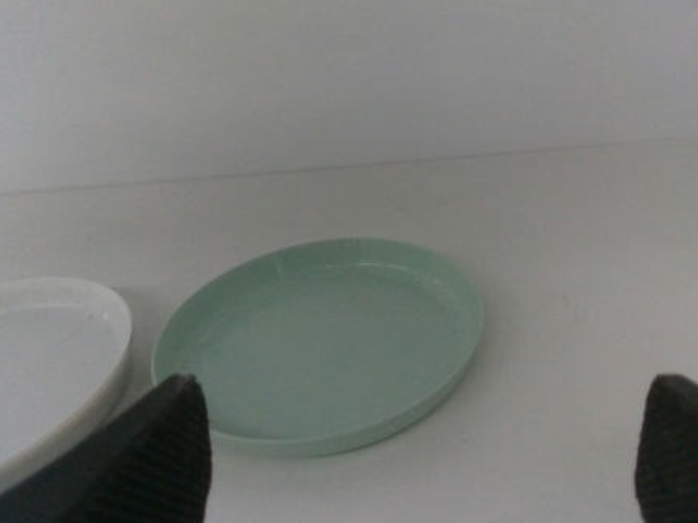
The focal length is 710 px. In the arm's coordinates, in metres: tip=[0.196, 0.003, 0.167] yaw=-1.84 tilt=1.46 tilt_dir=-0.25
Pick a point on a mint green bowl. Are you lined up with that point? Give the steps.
Mint green bowl: at (325, 339)
Where the gripper would land if lowered straight down: below the image
Gap right in the image ≈ -0.060 m
Gap up in the image ≈ 0.250 m
Image right, in the arm's axes = (cos(yaw), sin(yaw)) = (cos(-1.84), sin(-1.84)) = (-0.266, -0.964)
Image up, in the arm's axes = (-sin(yaw), cos(yaw)) = (0.964, -0.266)
Move = gap right × image right + gap up × image up = -0.060 × (-0.266, -0.964) + 0.250 × (0.964, -0.266) = (0.257, -0.009) m
Goal = tip + move = (0.196, 0.003) + (0.257, -0.009) = (0.453, -0.006) m
Distance to move = √(0.257² + (-0.009)²) = 0.257 m
Lined up (within 0.02 m)? 0.257 ≥ 0.02, so no
